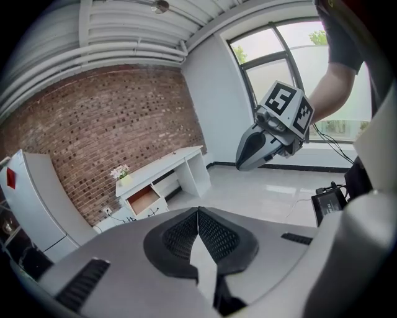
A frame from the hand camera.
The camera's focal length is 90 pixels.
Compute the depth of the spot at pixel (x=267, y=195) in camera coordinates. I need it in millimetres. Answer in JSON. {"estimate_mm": 1056}
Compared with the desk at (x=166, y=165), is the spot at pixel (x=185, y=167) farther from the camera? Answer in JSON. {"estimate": true}
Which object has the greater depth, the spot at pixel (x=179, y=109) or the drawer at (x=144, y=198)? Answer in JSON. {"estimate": "spot at pixel (x=179, y=109)"}
